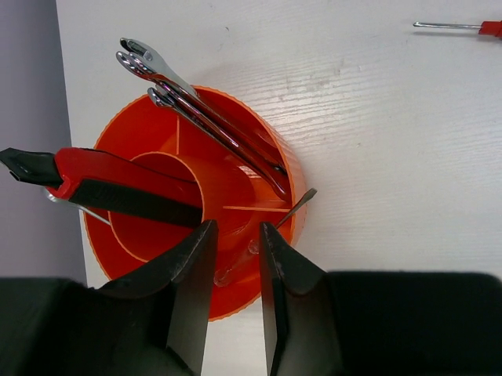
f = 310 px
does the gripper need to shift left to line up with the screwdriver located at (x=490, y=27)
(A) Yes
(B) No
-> B
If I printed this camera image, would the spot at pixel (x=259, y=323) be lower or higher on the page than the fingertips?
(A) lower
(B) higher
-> A
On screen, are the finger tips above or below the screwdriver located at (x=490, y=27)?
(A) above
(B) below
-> B
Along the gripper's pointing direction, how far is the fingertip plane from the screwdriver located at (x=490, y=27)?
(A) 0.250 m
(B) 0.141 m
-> B
